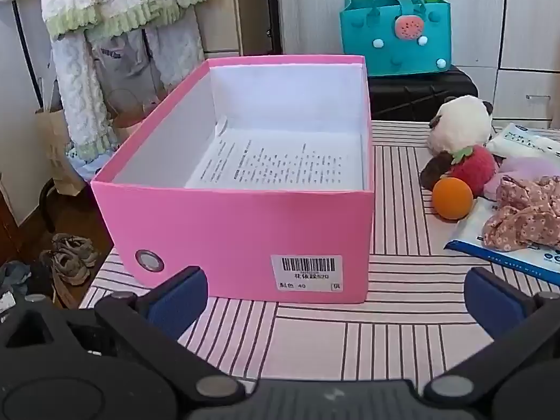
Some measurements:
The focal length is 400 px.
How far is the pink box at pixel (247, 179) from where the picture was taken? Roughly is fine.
Roughly 44 cm from the viewpoint.
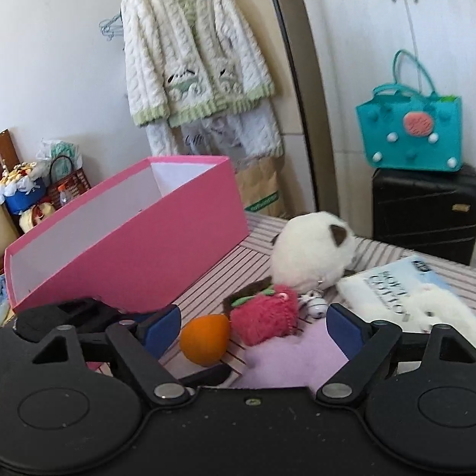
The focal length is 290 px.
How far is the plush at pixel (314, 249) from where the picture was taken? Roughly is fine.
Roughly 24 cm from the viewpoint.
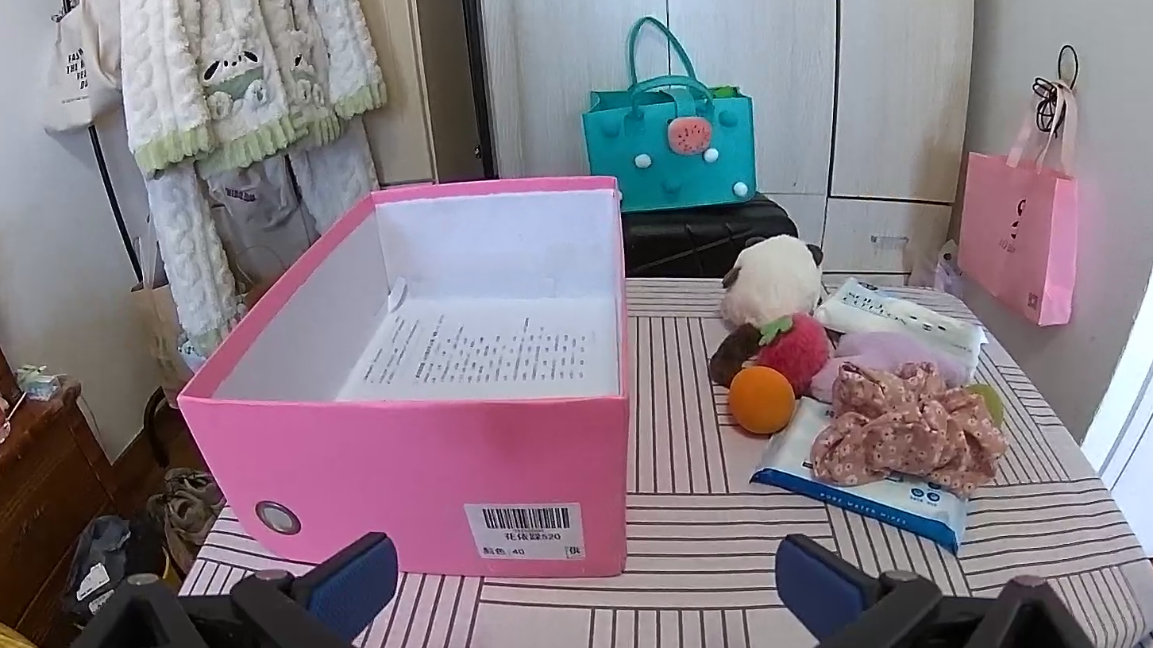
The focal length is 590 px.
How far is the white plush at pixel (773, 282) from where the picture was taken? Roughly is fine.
Roughly 41 cm from the viewpoint.
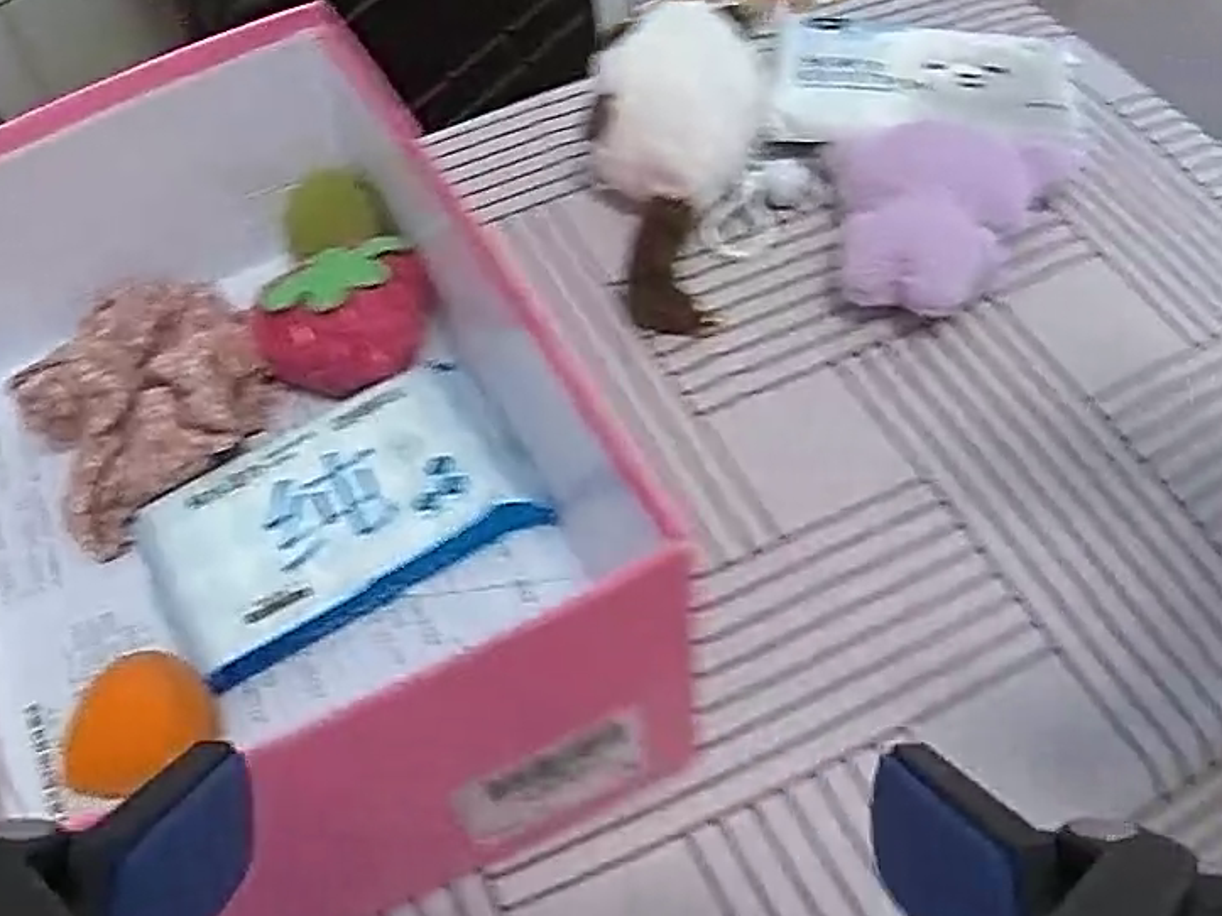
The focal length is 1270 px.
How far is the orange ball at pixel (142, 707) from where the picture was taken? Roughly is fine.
Roughly 34 cm from the viewpoint.
